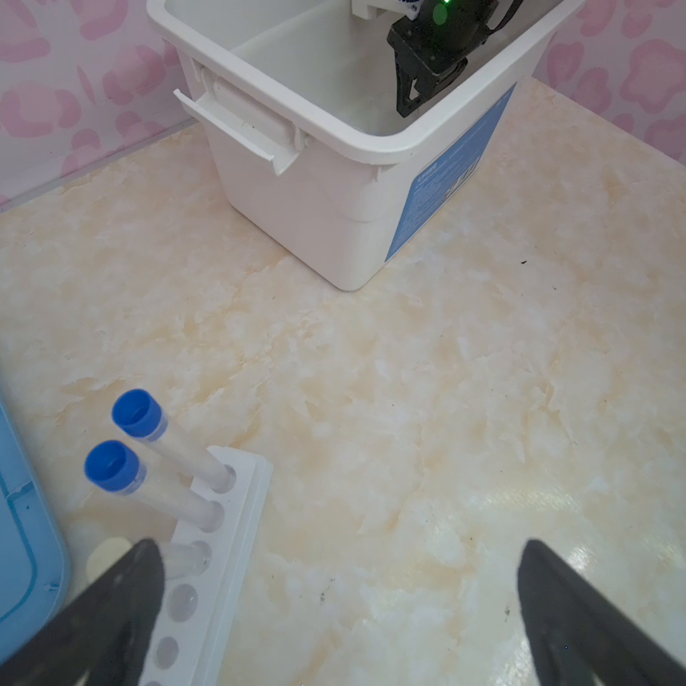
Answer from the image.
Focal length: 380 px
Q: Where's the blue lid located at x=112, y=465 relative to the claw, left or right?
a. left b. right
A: a.
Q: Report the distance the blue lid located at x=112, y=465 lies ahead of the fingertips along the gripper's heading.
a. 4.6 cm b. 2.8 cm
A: a.
